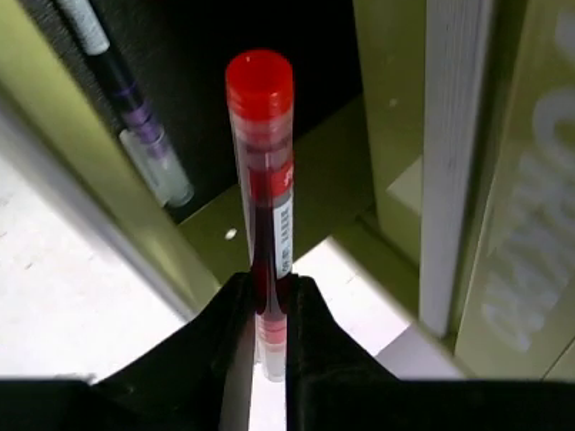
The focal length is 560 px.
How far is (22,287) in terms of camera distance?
256 millimetres

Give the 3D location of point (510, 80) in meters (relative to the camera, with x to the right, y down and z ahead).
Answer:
(0.036, -0.022, 0.091)

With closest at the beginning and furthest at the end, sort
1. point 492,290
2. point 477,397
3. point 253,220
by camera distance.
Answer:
point 477,397
point 253,220
point 492,290

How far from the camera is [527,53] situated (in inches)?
3.22

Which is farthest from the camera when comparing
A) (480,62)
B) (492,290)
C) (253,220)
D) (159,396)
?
(492,290)

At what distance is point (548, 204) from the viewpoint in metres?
0.102

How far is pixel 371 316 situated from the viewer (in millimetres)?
617

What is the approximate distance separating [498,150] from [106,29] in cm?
13.0

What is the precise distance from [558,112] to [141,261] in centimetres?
12.5

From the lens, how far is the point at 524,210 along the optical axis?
0.110 m

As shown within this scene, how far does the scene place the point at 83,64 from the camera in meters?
0.179

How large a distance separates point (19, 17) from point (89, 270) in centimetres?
19.6

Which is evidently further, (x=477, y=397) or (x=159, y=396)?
(x=159, y=396)

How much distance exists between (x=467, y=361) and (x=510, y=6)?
0.160m

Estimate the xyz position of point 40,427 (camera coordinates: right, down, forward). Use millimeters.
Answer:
(-14, 12, 32)

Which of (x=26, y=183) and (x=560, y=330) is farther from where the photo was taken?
(x=26, y=183)

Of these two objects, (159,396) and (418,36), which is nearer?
(159,396)

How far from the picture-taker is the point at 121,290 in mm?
304

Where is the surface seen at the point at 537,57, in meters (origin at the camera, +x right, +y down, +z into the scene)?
(0.036, -0.023, 0.081)

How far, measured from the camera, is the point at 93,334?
1.023 ft

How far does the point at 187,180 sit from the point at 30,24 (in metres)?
0.148

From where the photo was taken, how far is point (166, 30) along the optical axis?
0.196 meters

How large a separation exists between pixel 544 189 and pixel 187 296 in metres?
0.130
